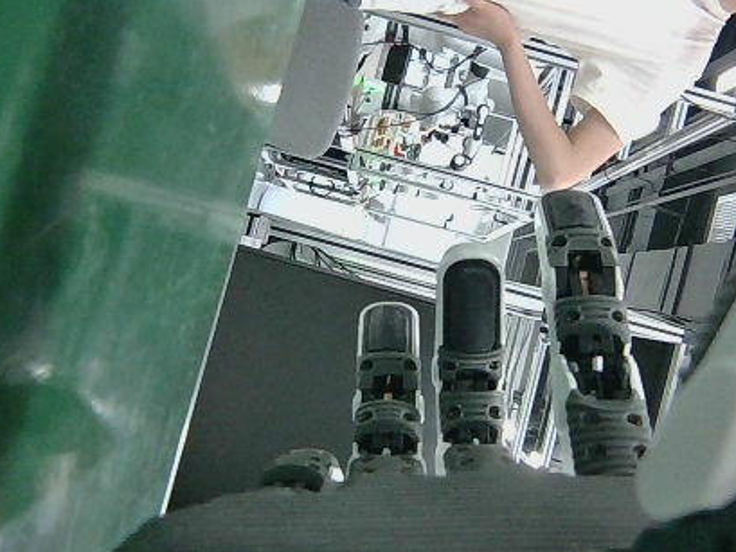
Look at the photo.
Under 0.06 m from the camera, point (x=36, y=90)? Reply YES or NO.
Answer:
NO
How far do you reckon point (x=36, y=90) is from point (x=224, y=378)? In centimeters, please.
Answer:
50.8 cm
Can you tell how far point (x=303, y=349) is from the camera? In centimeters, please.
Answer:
58.5 cm
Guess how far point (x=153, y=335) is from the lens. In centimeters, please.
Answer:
19.8 cm
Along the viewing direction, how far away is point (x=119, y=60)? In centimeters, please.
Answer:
12.9 cm
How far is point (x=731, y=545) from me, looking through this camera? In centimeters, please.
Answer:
7.5 cm
